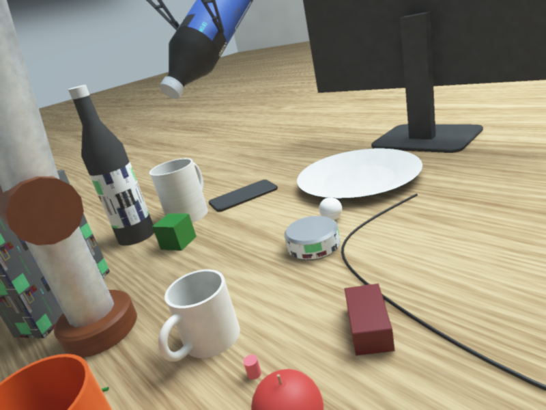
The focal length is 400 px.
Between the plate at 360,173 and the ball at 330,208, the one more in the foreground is the ball.
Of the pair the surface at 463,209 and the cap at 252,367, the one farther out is the surface at 463,209.
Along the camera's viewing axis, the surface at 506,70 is 800mm out.
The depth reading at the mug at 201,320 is 452mm.
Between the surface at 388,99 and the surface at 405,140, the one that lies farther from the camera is the surface at 388,99.
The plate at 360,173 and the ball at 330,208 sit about 211mm from each other.
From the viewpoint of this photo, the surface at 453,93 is 1303mm away.
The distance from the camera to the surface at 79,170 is 1433mm.
